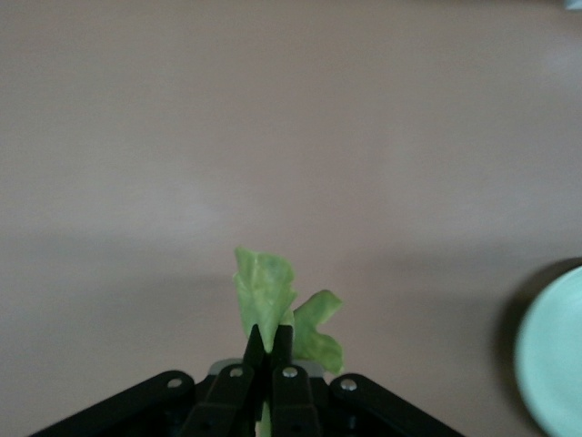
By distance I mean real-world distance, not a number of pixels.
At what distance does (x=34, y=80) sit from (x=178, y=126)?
0.191 meters

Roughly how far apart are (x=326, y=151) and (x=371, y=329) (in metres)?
0.198

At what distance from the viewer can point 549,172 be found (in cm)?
36.9

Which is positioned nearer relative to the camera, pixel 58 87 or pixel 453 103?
pixel 453 103

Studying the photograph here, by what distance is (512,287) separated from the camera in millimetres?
367

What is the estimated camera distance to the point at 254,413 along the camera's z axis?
11.9 cm

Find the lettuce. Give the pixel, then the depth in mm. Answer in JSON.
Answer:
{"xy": [272, 296], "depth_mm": 157}

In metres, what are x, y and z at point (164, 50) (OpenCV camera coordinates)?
(-0.152, -0.202, 0.410)

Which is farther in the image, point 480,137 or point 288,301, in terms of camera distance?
point 480,137

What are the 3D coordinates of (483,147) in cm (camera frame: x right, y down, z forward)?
(20.3, -8.0, 37.6)

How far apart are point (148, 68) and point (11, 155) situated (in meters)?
0.197

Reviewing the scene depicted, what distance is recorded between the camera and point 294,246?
1.273 feet

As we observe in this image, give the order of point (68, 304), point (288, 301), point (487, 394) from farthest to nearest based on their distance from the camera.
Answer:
point (68, 304) → point (487, 394) → point (288, 301)

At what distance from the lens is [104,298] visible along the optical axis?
402 mm

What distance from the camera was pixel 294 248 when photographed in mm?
388

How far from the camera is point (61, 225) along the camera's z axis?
411 millimetres

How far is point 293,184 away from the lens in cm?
39.1

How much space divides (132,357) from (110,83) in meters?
0.319
